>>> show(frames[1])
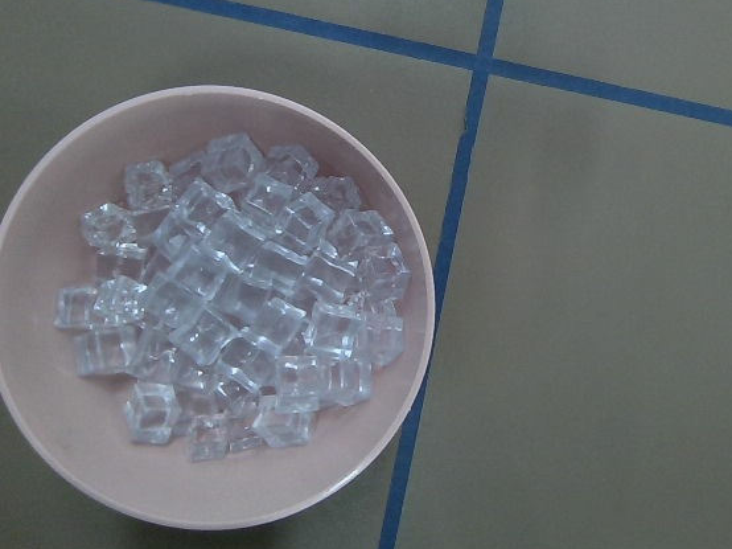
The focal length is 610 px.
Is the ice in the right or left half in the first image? left
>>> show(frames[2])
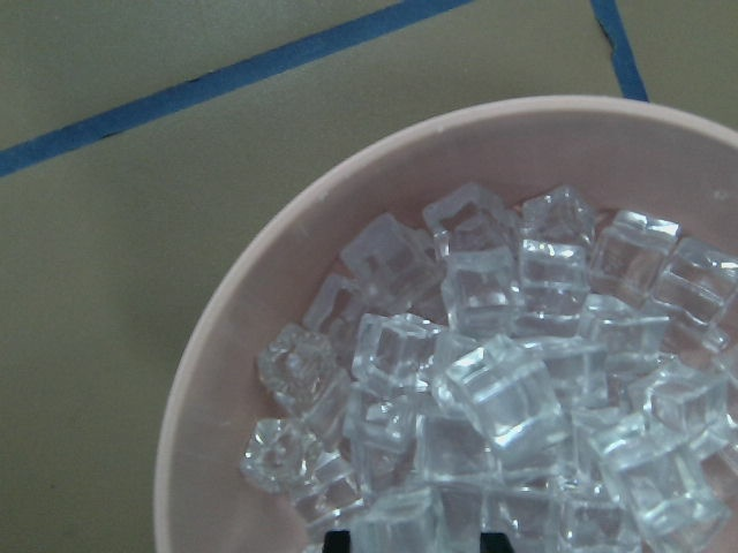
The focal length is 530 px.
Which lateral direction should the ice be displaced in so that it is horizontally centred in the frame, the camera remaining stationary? left
